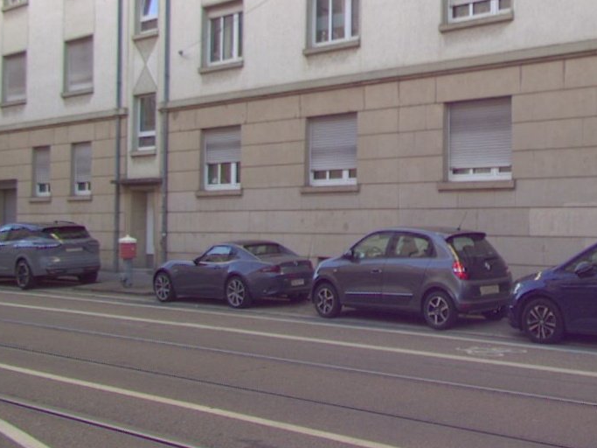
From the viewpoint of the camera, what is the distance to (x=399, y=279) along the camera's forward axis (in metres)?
13.7

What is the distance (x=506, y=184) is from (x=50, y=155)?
1781 centimetres

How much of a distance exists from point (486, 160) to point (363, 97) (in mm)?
3607

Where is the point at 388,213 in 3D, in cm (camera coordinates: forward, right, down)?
(1901, 199, -24)

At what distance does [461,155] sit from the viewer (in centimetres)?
1780

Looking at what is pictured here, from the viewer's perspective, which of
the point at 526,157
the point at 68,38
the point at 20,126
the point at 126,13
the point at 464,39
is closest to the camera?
the point at 526,157

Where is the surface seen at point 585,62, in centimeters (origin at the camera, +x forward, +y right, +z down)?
(1544, 527, -290)

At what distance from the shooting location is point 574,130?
15.6 metres

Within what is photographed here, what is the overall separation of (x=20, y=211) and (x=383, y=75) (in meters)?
16.6

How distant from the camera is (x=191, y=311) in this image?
17291mm

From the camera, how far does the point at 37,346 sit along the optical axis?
1156 cm

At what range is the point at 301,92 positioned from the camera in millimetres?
21063

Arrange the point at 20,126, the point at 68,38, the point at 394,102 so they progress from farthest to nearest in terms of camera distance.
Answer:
the point at 20,126, the point at 68,38, the point at 394,102

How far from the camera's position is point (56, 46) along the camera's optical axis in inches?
1169

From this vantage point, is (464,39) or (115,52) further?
(115,52)

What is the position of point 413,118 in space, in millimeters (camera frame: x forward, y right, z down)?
(18492, 2490, -2194)

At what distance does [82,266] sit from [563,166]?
1260 centimetres

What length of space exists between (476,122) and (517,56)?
5.52 feet

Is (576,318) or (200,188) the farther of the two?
(200,188)

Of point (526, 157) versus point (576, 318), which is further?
point (526, 157)

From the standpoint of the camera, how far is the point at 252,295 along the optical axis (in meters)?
16.6

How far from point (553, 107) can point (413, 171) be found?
359 cm

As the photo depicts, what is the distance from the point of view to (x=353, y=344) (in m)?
11.5
